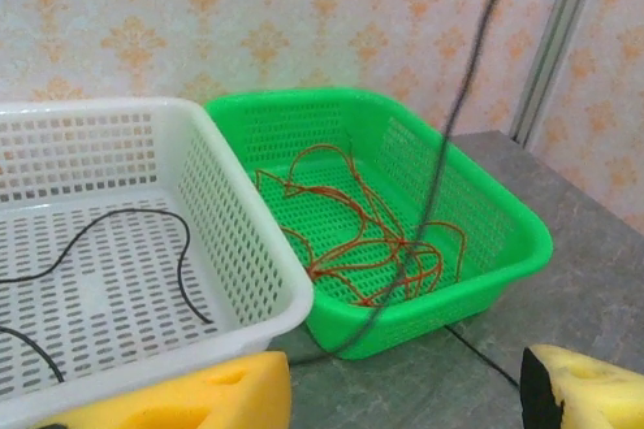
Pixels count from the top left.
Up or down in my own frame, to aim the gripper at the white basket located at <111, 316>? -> down
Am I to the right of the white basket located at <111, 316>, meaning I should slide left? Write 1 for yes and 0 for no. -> 1
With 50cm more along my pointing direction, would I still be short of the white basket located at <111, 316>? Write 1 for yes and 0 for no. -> 0
